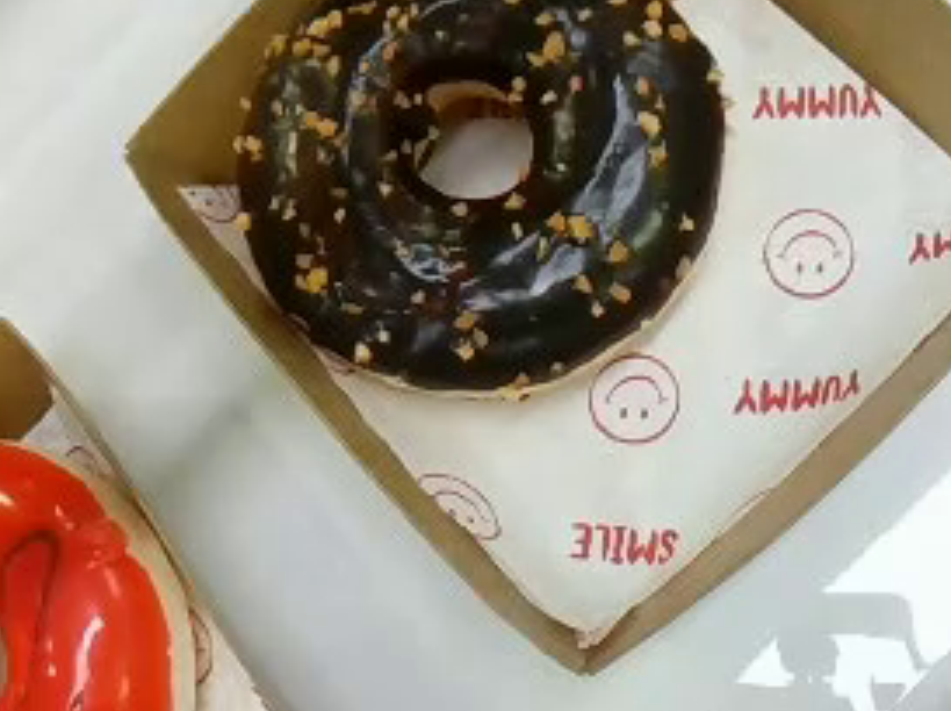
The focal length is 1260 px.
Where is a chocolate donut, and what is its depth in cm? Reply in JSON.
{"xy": [423, 284], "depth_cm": 22.3}
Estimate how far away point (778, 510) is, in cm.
23.2
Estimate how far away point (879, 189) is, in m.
0.239
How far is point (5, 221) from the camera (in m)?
0.268
